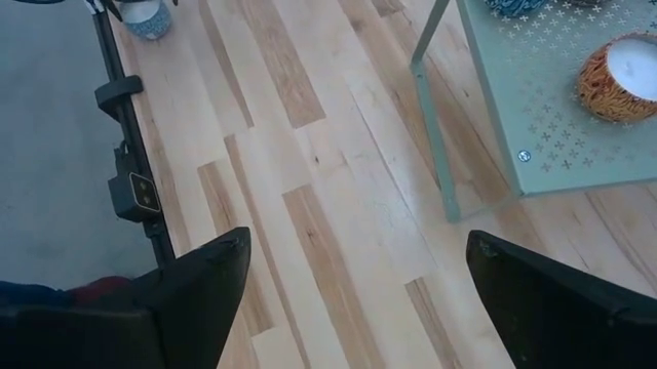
How far would the fingers have to move in a straight line to touch the orange-patterned round candle in centimeters? Format: JSON -> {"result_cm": 23.9}
